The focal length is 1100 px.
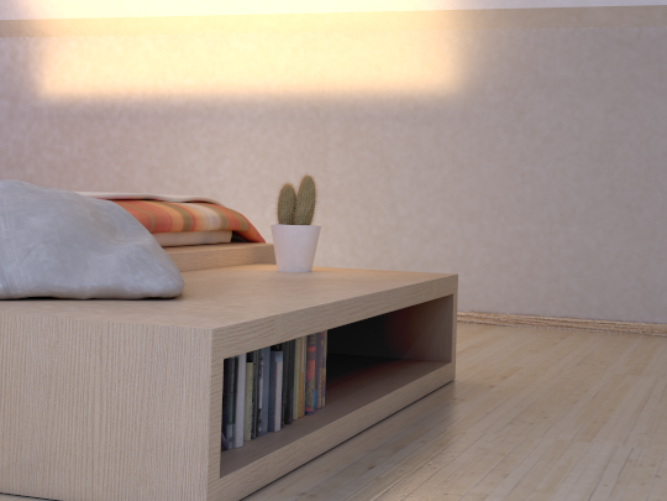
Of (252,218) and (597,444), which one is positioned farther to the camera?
(252,218)

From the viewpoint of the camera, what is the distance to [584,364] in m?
3.54

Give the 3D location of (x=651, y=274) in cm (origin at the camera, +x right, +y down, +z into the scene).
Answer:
(127, 10, 432)

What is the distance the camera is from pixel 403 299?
2.70 metres

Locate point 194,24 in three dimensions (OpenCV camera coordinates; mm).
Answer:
(-633, -1031, 4993)

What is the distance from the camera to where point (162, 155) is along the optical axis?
5120mm

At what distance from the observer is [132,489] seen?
1.85m

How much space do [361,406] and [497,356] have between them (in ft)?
4.21

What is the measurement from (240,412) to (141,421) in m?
0.26

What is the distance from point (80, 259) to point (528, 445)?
1012mm

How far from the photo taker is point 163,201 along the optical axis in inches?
131

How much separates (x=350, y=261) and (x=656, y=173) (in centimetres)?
136

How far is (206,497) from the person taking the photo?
180 cm

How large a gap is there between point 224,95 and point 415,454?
3012mm

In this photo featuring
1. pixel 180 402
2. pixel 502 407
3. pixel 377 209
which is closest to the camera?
pixel 180 402

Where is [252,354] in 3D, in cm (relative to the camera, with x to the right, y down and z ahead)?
(-15, 20, 212)

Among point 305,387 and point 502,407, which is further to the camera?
point 502,407

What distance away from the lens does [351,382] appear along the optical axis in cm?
278

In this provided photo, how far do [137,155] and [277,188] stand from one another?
729mm

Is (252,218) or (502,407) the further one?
(252,218)

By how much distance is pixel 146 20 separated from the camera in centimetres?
506

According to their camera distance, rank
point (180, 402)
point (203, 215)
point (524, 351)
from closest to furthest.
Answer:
point (180, 402) → point (203, 215) → point (524, 351)

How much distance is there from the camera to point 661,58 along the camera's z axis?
14.0 ft
